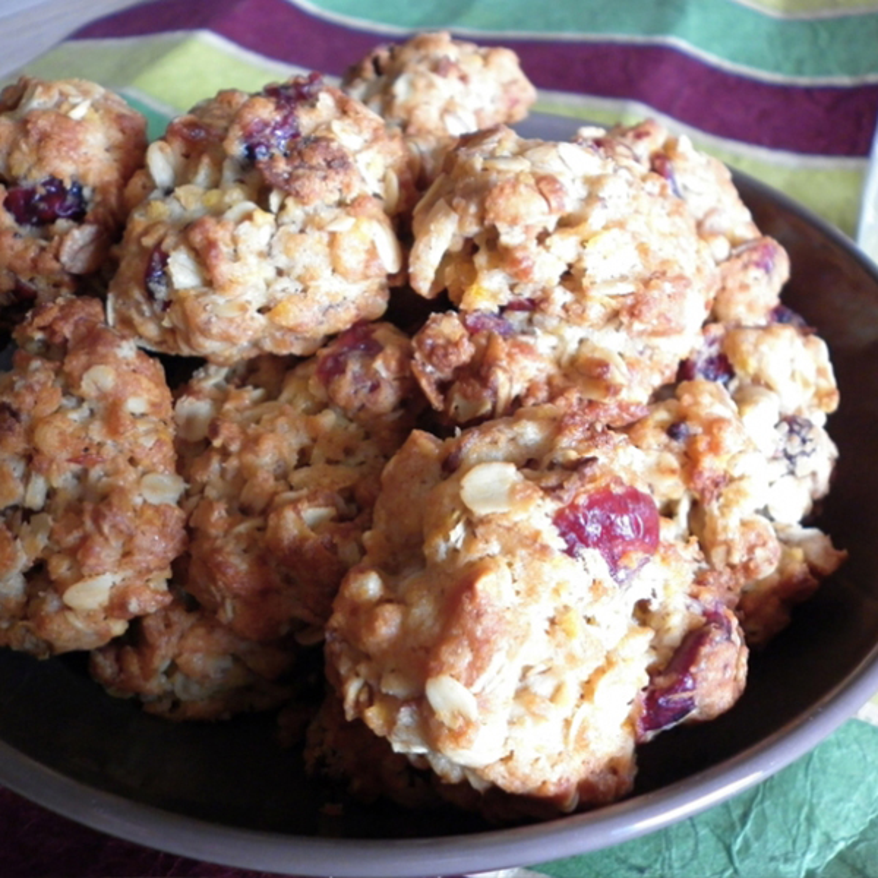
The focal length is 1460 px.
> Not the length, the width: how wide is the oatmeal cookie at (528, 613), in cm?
4.8 cm or so.
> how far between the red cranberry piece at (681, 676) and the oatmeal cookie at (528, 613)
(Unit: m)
Just about 0.025 m.
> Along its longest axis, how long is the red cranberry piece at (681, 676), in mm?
Around 19 mm long.
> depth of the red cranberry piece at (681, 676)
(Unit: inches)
The camera is 7.5 in from the red cranberry piece at (681, 676).
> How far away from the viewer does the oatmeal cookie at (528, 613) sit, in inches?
Around 7.0 in.
